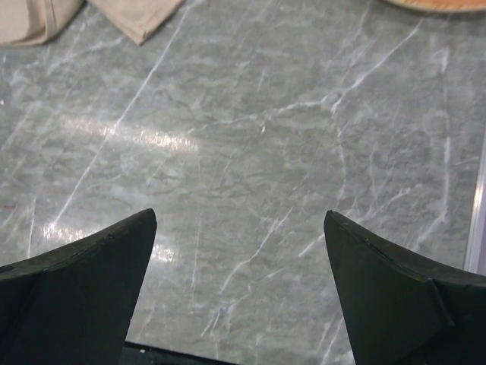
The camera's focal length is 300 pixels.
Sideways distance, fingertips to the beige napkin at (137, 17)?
left: 134 mm
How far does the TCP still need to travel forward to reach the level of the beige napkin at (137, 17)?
approx. 306 mm
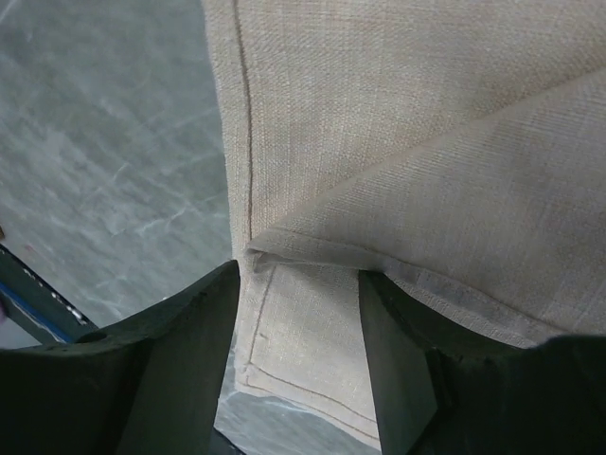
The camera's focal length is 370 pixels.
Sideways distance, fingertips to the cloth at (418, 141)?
right: 38 mm
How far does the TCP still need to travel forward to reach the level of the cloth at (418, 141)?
approx. 11 mm
